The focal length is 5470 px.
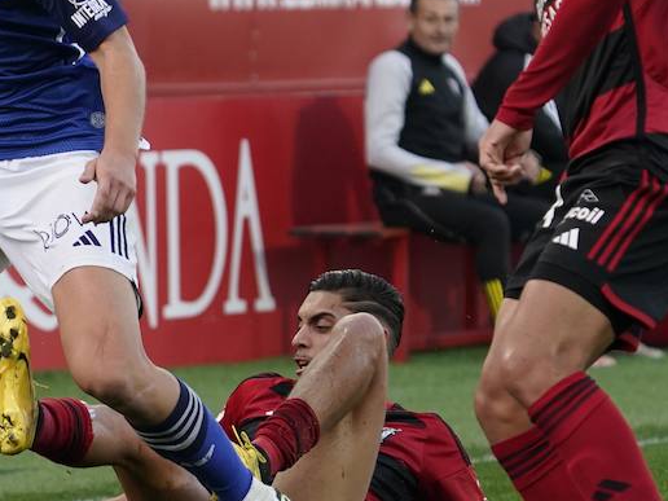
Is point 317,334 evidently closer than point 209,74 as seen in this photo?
Yes

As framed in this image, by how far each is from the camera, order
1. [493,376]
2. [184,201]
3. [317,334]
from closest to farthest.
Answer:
[493,376]
[317,334]
[184,201]

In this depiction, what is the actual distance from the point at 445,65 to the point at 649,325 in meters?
16.0

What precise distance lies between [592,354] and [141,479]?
1.79 meters

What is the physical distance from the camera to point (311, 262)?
27.5 meters

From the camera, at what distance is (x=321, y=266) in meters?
27.4

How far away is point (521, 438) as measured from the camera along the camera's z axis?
10.8m

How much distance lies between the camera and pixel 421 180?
2668cm

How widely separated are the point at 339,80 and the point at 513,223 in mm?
1320

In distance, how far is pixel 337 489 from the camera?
12.6 m

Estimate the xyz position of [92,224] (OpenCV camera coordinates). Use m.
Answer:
(-0.54, -0.06, 12.32)

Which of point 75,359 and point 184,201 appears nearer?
point 75,359

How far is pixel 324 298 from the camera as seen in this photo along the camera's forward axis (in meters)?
13.3

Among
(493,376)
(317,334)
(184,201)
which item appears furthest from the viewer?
(184,201)

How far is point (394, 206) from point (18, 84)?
46.8 feet

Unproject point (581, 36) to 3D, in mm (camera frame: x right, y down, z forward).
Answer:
(475, -410, 10506)

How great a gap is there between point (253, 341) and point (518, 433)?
642 inches

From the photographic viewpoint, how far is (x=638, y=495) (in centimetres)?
1067

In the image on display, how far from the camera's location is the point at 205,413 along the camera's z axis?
12026mm

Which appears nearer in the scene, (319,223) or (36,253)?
(36,253)

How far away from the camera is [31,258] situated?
1242cm

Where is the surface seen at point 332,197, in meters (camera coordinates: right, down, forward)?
(-0.01, -0.27, 27.64)

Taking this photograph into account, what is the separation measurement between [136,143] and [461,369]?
13.9 m
